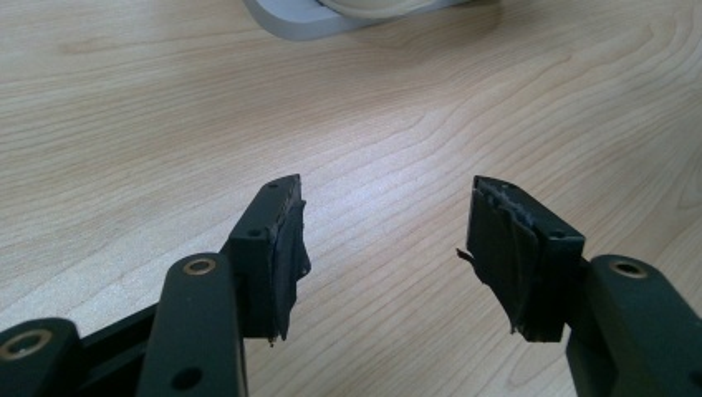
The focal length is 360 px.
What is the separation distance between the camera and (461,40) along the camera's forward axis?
0.240 m

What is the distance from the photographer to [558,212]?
0.203m

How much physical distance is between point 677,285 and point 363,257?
0.192 metres

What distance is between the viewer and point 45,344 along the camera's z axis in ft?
0.176

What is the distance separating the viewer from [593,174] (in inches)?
8.84

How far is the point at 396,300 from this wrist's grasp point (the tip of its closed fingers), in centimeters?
6.1

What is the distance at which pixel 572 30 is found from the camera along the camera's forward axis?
28.7 centimetres

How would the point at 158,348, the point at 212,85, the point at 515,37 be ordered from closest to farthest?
the point at 158,348 → the point at 212,85 → the point at 515,37

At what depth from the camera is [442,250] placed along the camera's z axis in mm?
171

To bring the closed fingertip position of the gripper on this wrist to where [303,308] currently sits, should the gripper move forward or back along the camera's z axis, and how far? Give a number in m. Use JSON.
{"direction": "forward", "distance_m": 0.031}

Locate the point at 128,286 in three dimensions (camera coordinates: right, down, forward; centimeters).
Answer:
(-8.0, 3.2, 12.8)

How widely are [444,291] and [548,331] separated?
0.093 meters

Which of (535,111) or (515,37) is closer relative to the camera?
(535,111)

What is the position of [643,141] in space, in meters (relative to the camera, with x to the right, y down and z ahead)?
(0.208, -0.041, 0.254)

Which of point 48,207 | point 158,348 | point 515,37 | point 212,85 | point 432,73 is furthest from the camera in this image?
point 515,37

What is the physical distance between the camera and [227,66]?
0.178m

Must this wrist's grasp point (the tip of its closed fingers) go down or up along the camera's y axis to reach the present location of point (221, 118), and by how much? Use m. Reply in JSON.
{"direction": "up", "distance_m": 0.039}

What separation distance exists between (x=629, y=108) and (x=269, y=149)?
10.63 inches

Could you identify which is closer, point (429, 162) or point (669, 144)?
point (429, 162)

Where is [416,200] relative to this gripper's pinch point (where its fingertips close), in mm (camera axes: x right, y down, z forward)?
(22, -1, 66)

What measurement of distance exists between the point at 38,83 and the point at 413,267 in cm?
17.6

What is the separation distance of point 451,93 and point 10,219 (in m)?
0.213

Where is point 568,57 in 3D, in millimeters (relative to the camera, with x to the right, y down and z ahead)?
(165, -108, 270)

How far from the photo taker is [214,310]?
61 millimetres

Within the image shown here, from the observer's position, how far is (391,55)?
0.215 metres

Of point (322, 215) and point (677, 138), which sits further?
point (677, 138)

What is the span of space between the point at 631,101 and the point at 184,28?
310 mm
